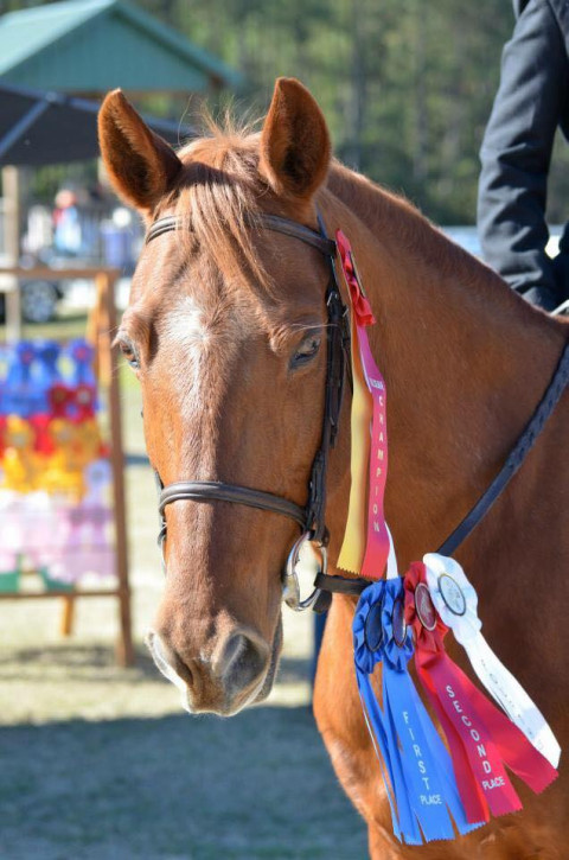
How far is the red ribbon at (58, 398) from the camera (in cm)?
1206.2
